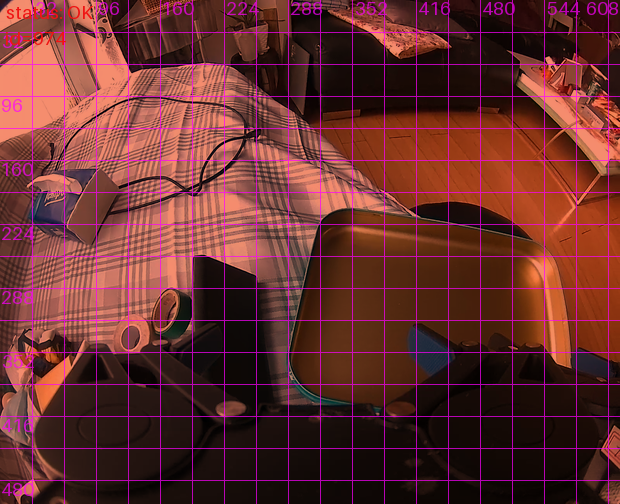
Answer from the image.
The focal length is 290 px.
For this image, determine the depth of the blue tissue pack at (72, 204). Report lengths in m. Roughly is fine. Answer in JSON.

{"value_m": 0.27}

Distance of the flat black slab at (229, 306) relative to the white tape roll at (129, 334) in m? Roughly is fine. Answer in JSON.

{"value_m": 0.12}

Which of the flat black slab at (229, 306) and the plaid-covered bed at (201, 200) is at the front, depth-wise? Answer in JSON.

{"value": "flat black slab"}

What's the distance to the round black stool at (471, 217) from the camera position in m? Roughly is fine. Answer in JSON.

{"value_m": 0.45}

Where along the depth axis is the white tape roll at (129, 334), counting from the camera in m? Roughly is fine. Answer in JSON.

{"value_m": 0.23}

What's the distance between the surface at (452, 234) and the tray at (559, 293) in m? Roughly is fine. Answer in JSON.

{"value_m": 0.16}

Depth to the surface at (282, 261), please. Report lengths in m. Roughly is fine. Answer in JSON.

{"value_m": 0.30}

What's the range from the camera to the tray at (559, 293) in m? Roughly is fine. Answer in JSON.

{"value_m": 0.25}

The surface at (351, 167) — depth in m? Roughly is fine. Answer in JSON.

{"value_m": 0.47}

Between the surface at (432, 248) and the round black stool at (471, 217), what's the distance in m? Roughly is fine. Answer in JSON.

{"value_m": 0.20}

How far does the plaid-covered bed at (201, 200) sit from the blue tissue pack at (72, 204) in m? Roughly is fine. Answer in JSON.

{"value_m": 0.19}

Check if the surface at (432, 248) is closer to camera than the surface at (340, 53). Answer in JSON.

{"value": true}

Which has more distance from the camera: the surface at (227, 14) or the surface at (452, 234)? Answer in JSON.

{"value": "surface at (227, 14)"}

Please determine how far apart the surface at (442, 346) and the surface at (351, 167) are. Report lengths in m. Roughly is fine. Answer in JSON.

{"value_m": 0.42}

